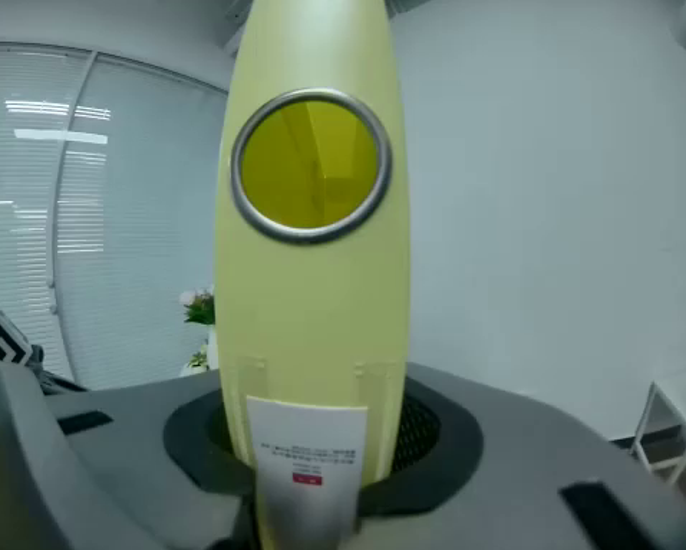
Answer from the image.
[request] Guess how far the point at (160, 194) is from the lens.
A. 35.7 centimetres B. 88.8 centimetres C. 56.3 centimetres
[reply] B
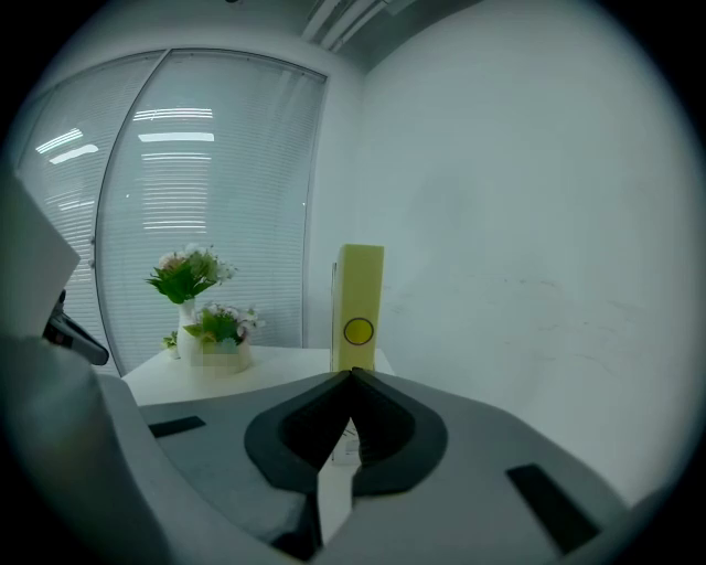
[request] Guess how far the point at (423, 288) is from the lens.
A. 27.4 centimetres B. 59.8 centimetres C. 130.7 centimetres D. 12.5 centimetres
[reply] B
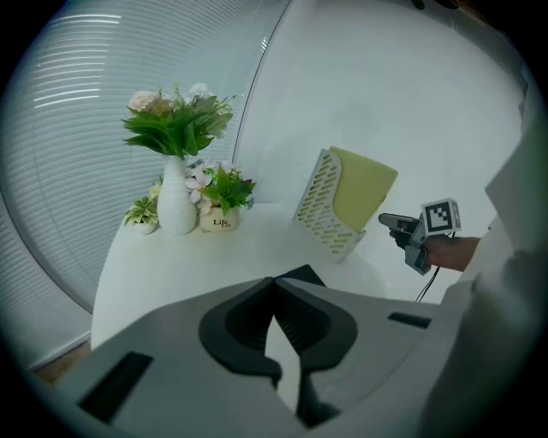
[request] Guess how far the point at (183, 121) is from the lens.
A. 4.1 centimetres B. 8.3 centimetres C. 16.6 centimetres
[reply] C
